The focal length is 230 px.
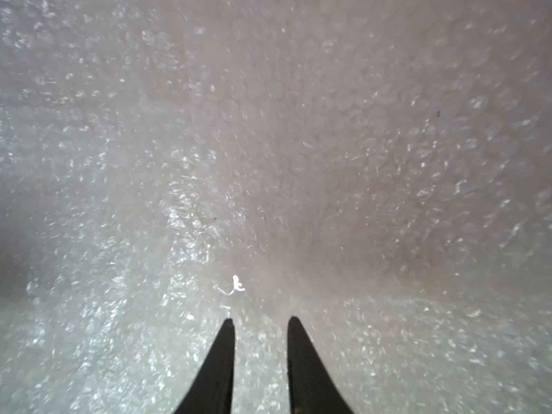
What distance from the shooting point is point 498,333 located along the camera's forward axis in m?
0.150

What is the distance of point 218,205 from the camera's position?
0.147 m

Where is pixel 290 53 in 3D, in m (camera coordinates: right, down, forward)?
(0.008, -0.088, 0.142)

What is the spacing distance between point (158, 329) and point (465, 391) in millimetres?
195

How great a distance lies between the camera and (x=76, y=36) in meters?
0.143

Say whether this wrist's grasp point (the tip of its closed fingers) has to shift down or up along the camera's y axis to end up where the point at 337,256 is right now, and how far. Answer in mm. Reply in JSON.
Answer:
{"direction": "up", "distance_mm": 21}

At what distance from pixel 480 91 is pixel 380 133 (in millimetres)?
58

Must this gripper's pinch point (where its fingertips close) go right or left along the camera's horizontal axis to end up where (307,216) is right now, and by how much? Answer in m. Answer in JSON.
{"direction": "right", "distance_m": 0.027}

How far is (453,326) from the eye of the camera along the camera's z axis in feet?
0.493

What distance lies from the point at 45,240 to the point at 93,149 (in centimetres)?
7.1

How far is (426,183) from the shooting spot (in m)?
0.145

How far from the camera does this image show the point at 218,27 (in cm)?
14.2

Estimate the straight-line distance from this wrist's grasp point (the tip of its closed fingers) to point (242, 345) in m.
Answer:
0.069

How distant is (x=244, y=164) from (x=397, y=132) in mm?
93

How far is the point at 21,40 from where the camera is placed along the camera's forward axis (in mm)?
144

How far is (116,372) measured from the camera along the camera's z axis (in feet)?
0.503

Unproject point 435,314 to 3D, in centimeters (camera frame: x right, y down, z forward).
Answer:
(9.5, 6.0, 15.0)

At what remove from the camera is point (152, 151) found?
0.475 feet

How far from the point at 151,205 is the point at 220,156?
5.5cm

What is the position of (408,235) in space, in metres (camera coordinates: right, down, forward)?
(0.078, 0.016, 0.147)

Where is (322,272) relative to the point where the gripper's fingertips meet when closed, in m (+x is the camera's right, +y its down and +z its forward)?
(0.037, -0.011, 0.054)

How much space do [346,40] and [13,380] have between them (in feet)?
1.043
